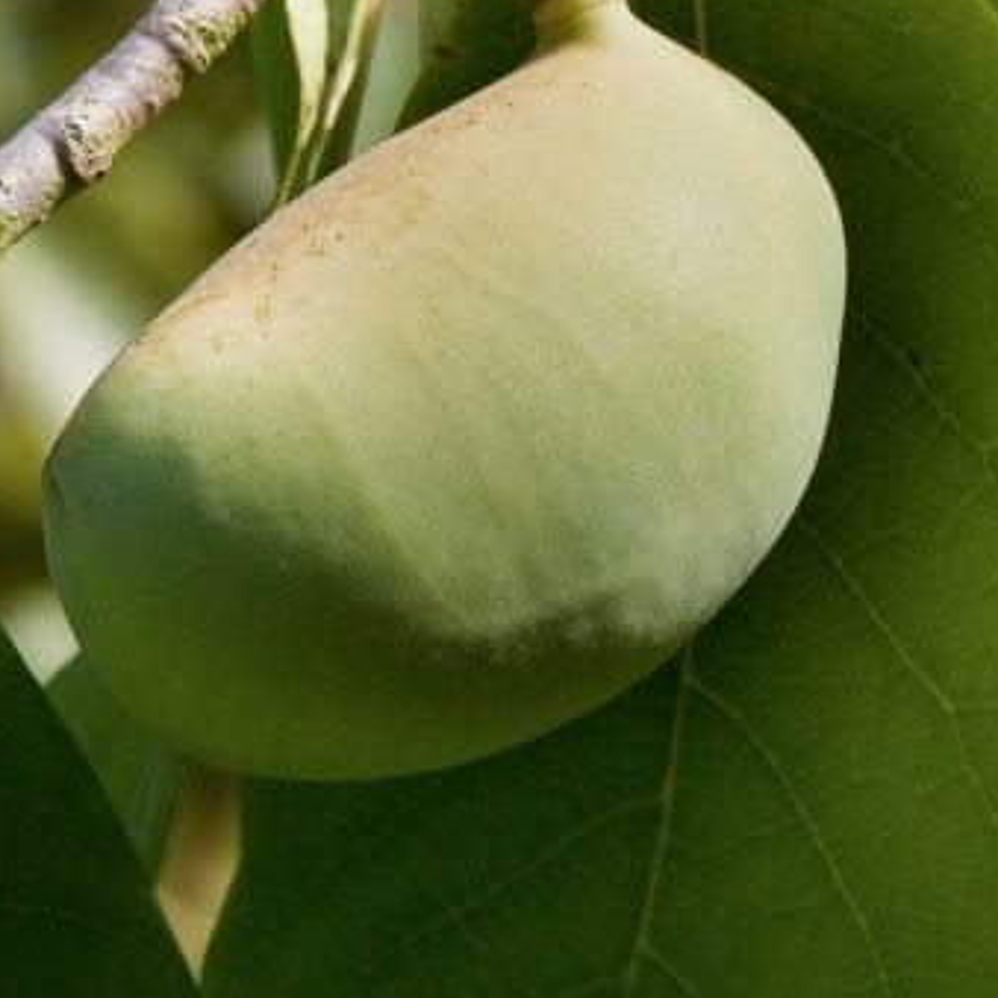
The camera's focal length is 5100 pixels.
[request] Sanity check: how long is the green fruit located at 460,422 really (centimeters)?
[reply] about 7.9cm
[request] How much is the width of the green fruit located at 460,422 (centimeters)?
[reply] about 5.3cm
